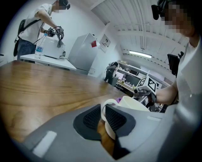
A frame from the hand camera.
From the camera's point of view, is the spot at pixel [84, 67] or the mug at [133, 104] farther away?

In this photo, of the mug at [133, 104] and the spot at pixel [84, 67], the more distant one is the spot at pixel [84, 67].

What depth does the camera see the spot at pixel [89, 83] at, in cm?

From the viewpoint of this photo, the spot at pixel [89, 83] is 34.6 cm away.

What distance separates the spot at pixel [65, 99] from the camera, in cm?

The spot at pixel [65, 99] has a depth from the camera of 12.5 cm.

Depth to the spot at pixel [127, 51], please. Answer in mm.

In this image, the depth of the spot at pixel [127, 51] is roughly 2894 mm.

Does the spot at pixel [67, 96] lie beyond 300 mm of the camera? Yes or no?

No

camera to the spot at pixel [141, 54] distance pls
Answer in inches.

The range from the camera to the spot at pixel [141, 54] is 72.5 in.

